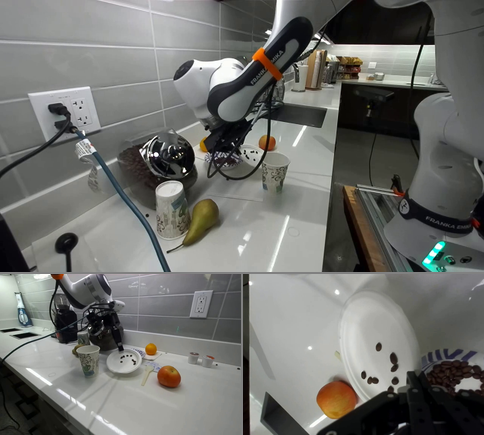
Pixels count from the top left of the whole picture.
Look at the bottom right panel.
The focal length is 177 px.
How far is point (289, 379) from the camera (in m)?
0.496
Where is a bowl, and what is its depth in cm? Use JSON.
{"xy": [468, 384], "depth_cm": 20.3}
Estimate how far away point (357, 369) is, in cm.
23.9
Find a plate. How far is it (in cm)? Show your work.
Location: (374, 329)
Edge pixels: (362, 291), (389, 386)
Apparent span = sqrt((389 - 362)^2 + (386 - 291)^2) = 99 px
Real span ≈ 11.3 cm
Depth = focal length * real span / apparent span = 177 * 11.3 / 99 = 20.2 cm
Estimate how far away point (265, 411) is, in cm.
87.8
